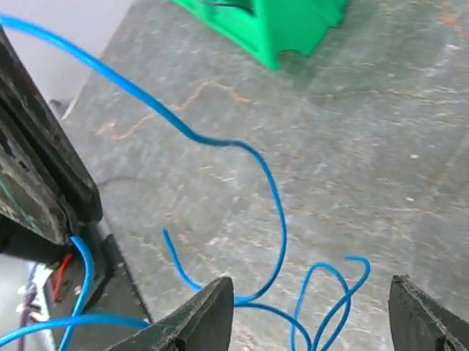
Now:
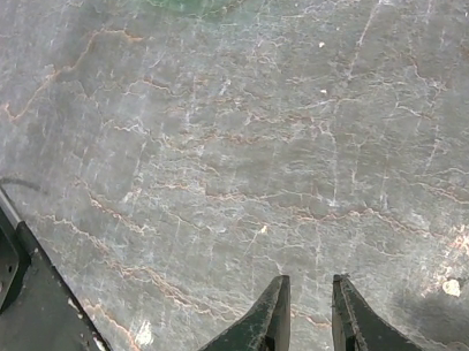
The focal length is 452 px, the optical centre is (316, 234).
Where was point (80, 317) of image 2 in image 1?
hidden
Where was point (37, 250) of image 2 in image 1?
[121, 265]
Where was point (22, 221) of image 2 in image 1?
[111, 234]
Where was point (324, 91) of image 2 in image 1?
[410, 199]
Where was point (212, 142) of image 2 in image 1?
[300, 214]
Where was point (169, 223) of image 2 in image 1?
[250, 277]
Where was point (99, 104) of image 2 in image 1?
[199, 148]
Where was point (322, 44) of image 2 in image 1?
[414, 156]
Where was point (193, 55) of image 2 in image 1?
[293, 130]
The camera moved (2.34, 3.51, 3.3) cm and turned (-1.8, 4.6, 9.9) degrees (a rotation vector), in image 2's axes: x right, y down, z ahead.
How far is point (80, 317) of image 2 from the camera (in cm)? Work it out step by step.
Same point in image 1: hidden, so can't triangulate
Depth ~ 30.8 cm
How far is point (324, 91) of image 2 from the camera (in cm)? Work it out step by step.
Same point in image 1: (410, 199)
Lens distortion: small
Corrected for the turn = (410, 199) rotated by (1.8, -4.6, -9.9) degrees = (365, 173)
Parallax in y = 173 - 91 = 82 px
Pixels from centre = 173 - 234 = -61 px
Depth = (focal length * move down - pixels from centre * move ahead) / parallax = (452 * 3.51 - (-61) * 3.3) / 82 = (1586.52 - (-201.3)) / 82 = 1787.82 / 82 = 21.8 cm
